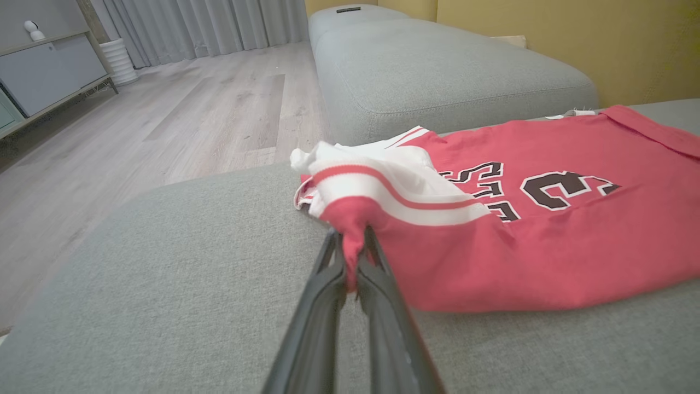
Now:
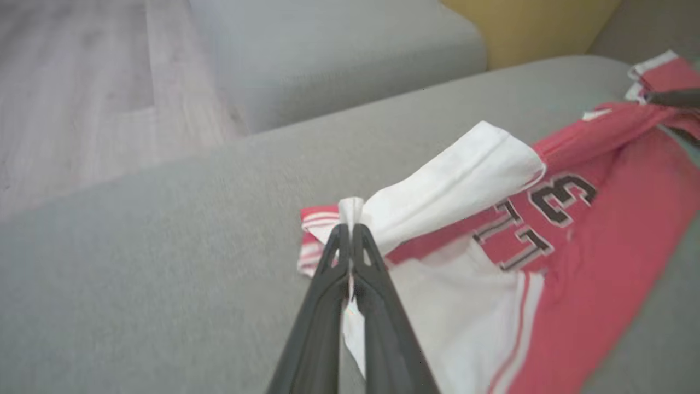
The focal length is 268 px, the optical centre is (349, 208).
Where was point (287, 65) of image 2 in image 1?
[383, 104]
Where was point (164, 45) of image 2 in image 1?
[292, 104]
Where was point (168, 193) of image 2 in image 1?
[265, 180]
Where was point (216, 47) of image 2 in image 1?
[329, 98]
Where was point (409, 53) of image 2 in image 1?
[504, 96]
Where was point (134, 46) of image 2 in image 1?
[271, 104]
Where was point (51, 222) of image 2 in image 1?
[181, 191]
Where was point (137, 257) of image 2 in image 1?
[230, 217]
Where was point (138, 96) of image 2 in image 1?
[266, 138]
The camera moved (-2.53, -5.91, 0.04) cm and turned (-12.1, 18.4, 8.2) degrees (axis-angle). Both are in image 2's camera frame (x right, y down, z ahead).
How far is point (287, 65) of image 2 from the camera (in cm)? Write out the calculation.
Same point in image 1: (383, 104)
Lens distortion: small
Corrected for the turn = (383, 104) rotated by (12.1, -18.4, -8.2) degrees = (273, 31)
Shift in y = 31 - 65 = -34 px
Pixels from centre = 31 - 208 = -177 px
Depth = (focal length * move down - pixels from centre * move ahead) / shift = (268 * (-5.91) - (-177) * 0.04) / (-34) = (-1583.88 - (-7.08)) / (-34) = -1576.8 / (-34) = 46.4 cm
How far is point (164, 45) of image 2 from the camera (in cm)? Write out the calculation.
Same point in image 1: (292, 104)
Lens distortion: too large to triangulate
Depth by eye ~ 120.6 cm
